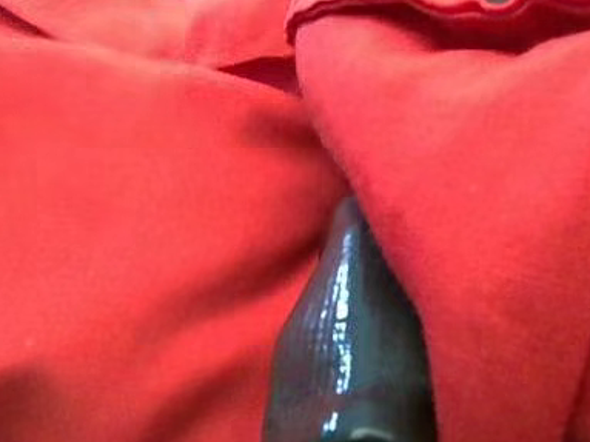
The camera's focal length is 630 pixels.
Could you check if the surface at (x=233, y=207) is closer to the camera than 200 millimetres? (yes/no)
yes
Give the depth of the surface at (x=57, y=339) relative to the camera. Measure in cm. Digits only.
7.0
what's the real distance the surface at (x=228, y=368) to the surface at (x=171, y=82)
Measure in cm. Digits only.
4.8
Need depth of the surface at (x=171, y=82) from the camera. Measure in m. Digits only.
0.099
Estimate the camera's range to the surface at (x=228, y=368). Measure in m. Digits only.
0.075
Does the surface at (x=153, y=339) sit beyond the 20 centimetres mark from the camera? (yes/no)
no
